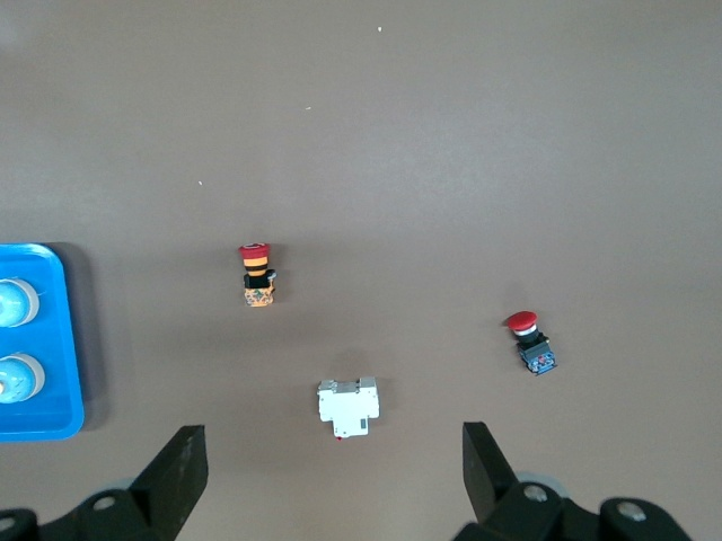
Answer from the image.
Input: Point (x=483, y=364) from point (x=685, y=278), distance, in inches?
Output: ~11.4 in
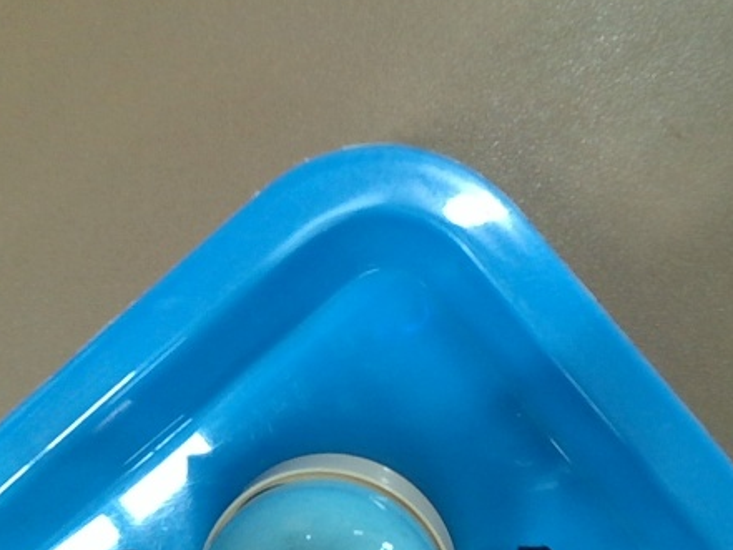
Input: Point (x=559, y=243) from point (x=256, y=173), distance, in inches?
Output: ~3.1 in
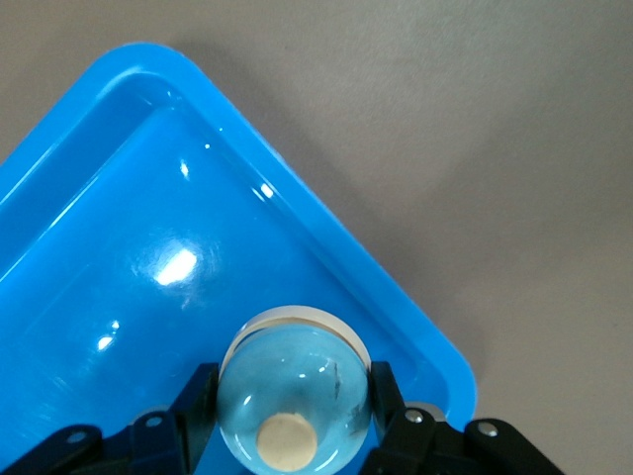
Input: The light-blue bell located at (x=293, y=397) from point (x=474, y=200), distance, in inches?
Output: ~5.9 in
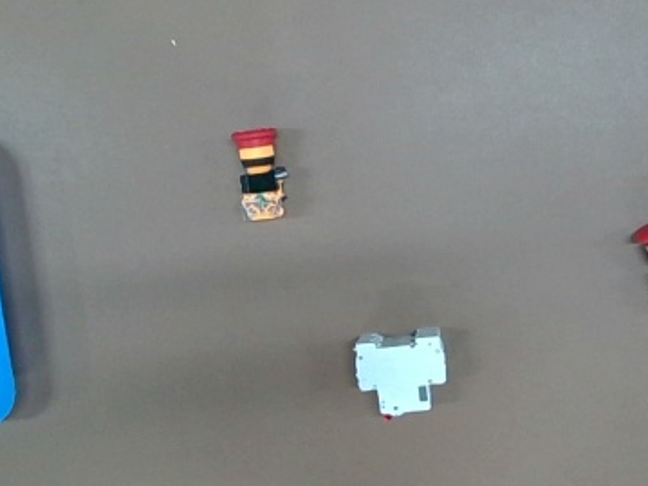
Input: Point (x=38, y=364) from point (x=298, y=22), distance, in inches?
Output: ~15.8 in
